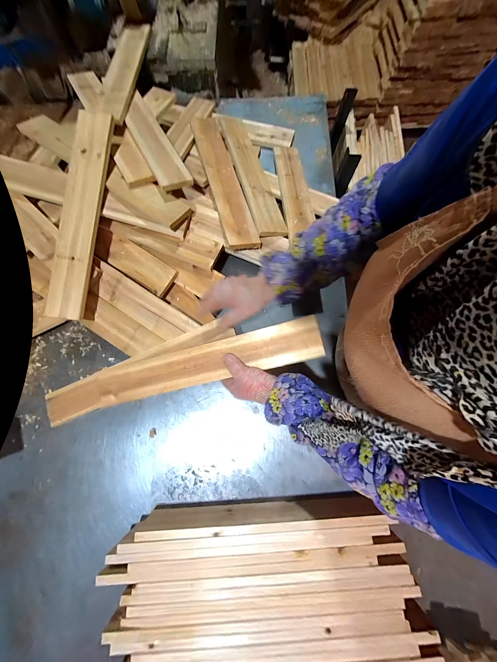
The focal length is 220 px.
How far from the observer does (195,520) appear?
0.427 m

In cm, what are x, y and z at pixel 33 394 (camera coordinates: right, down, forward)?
(-51.9, 15.4, 53.1)

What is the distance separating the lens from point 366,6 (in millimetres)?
1351

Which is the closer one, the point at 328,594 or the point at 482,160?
the point at 482,160

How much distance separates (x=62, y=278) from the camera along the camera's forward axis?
1.631 feet

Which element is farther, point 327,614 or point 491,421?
point 327,614

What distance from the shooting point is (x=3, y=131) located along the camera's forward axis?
2.324ft

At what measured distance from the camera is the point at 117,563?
38.5cm

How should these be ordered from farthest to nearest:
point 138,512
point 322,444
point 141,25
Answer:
point 141,25 > point 138,512 > point 322,444

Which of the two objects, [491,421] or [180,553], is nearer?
[491,421]

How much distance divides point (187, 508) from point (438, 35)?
207.9 cm

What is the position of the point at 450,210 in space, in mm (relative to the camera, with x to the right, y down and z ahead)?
(164, -98, 178)

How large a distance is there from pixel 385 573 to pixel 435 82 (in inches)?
81.80

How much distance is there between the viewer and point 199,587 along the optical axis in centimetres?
37.9

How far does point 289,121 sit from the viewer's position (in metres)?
0.745

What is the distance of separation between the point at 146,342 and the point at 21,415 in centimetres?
33.6

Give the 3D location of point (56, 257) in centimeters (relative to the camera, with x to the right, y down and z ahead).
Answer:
(-43.1, -16.5, 49.4)

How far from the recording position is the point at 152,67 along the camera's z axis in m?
0.719

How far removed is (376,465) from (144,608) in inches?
17.93

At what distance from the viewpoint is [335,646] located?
1.182 feet

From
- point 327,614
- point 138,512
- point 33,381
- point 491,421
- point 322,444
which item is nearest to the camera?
point 491,421

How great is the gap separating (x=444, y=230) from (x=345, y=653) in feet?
2.079

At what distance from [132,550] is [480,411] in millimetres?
548
